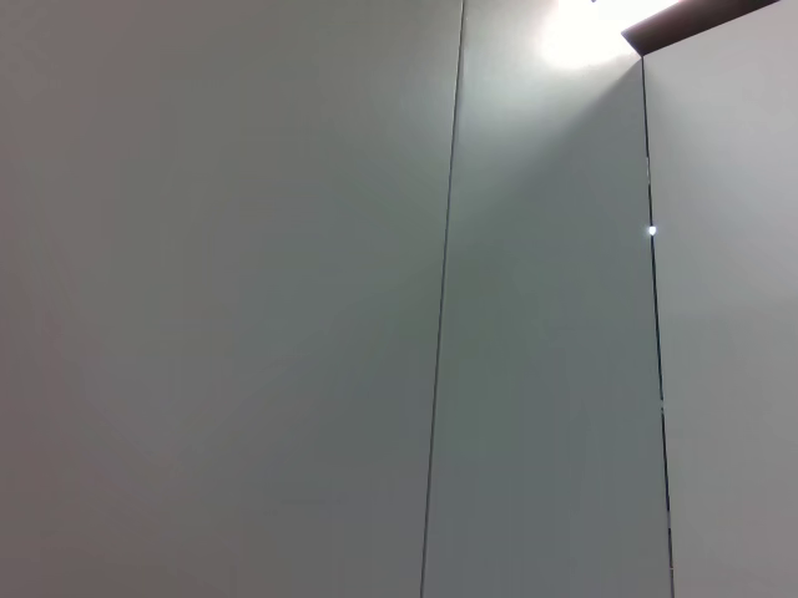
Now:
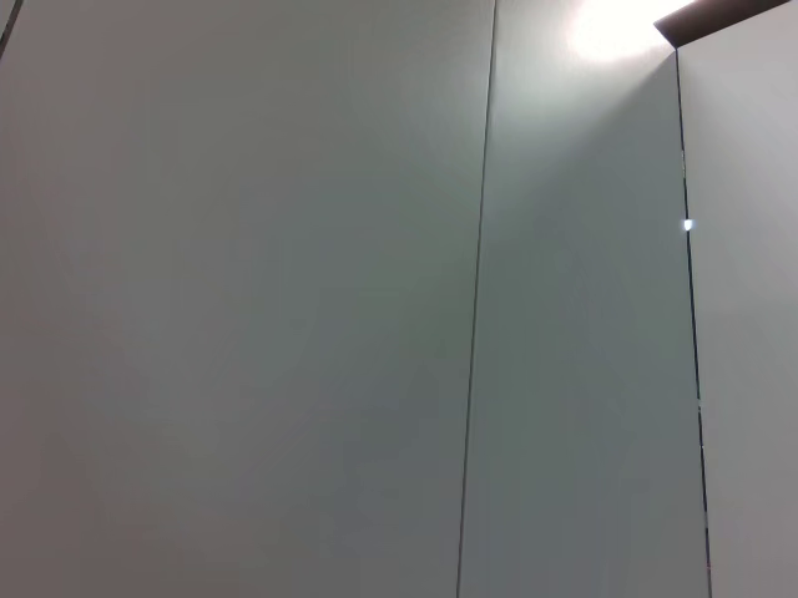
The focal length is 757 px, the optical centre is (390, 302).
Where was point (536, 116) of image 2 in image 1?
[504, 122]
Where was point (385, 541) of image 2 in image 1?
[349, 546]
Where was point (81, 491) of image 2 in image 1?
[37, 498]
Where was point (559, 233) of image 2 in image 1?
[525, 238]
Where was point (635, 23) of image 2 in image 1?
[603, 32]
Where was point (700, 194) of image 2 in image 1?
[664, 201]
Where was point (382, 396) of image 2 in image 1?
[347, 401]
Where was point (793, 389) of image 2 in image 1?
[753, 393]
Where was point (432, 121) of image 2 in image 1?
[399, 126]
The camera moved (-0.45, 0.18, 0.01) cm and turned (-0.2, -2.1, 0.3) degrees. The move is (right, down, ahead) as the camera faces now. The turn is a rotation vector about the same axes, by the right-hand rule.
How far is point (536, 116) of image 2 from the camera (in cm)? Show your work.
Same point in image 1: (504, 122)
Lens distortion: small
With the camera's turn undone = (504, 122) rotated by (0.2, 2.1, -0.3) degrees = (532, 117)
Shift in x = 532 - 536 = -4 px, too small to triangulate
Estimated depth ~ 79.2 cm
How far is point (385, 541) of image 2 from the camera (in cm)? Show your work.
Same point in image 1: (349, 546)
Lens distortion: small
With the camera's turn undone = (349, 546) rotated by (0.2, 2.1, -0.3) degrees = (378, 543)
Shift in x = 378 - 385 = -7 px, too small to triangulate
Estimated depth ~ 52.7 cm
